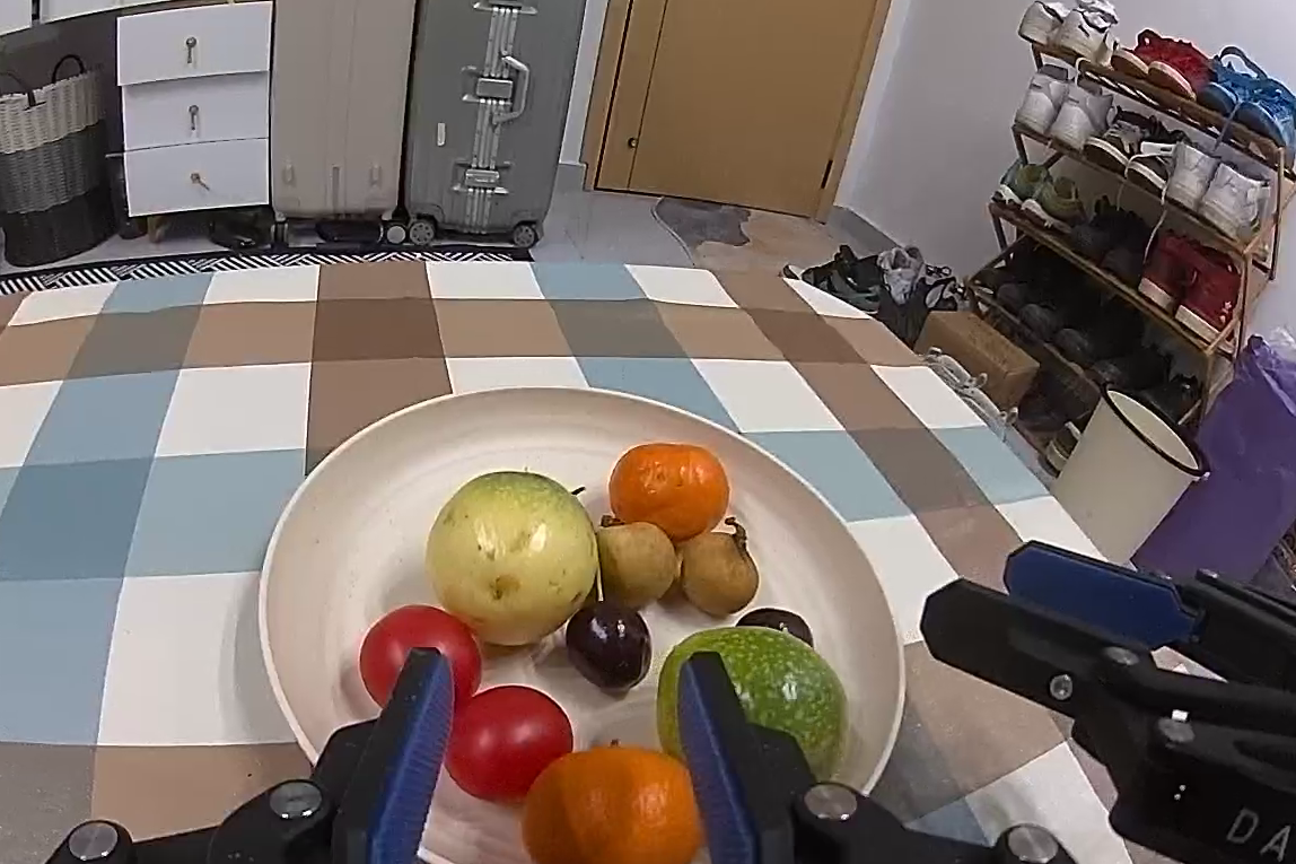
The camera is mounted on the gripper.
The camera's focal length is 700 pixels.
1. Suppose the pale yellow-green round fruit at pixel (513,547) and the dark purple plum-like fruit at pixel (606,638) traded containers that were each made to measure. Which would end up with spare room, the dark purple plum-like fruit at pixel (606,638) or the pale yellow-green round fruit at pixel (513,547)?
Options: the pale yellow-green round fruit | the dark purple plum-like fruit
the dark purple plum-like fruit
2. Which side edge, right or left, would the shallow cream round plate at pixel (343,561) leave the frame through if it took the shortest horizontal path out?
Options: right | left
left
